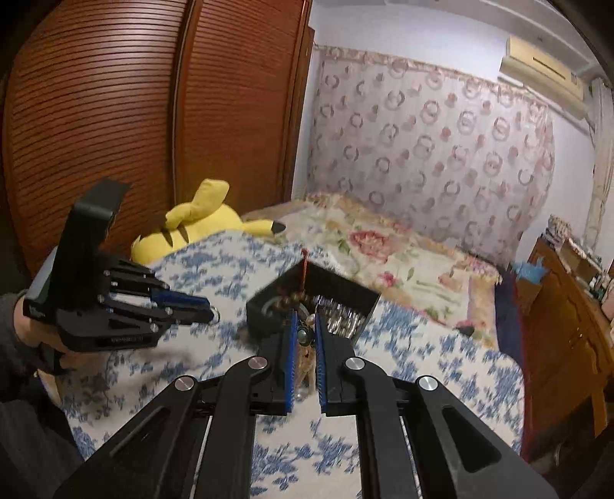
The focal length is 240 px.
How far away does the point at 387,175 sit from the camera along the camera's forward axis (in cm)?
193.3

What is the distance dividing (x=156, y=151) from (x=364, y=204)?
1.845 m

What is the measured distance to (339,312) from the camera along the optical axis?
0.319m

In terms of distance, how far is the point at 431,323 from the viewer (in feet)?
1.108

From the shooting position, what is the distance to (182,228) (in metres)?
0.664

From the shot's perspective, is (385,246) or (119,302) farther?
(385,246)

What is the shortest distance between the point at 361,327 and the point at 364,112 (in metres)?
2.114

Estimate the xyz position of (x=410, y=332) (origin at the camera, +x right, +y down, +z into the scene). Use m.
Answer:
(0.160, 0.112, 0.323)

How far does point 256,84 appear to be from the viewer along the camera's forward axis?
2.954 feet

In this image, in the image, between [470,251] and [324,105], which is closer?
[470,251]

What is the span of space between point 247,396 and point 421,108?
2185 millimetres

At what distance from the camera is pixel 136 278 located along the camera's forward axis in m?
0.184

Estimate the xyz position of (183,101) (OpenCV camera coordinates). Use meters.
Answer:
(-0.460, -0.594, 0.657)

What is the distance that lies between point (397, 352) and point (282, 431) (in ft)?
0.608

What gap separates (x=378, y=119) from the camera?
1.747 meters

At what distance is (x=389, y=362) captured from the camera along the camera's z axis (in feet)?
0.911

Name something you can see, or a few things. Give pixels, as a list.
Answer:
- box [269,311]

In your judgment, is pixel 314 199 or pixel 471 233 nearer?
pixel 314 199
